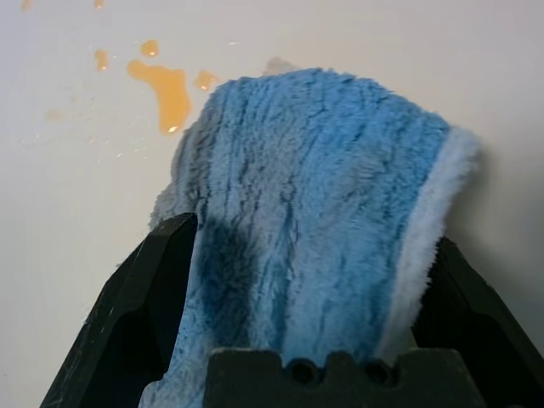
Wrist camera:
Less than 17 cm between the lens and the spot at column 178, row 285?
yes
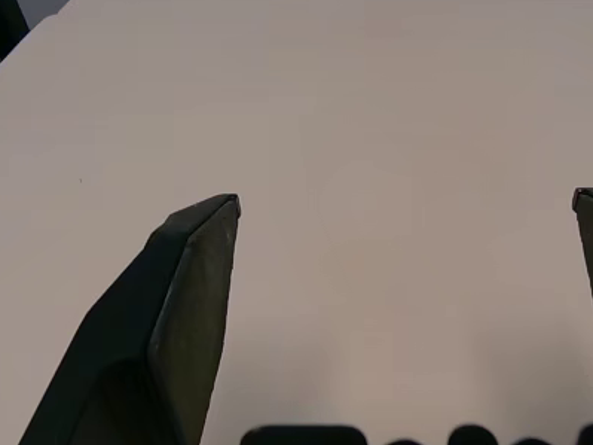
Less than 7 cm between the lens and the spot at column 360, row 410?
no
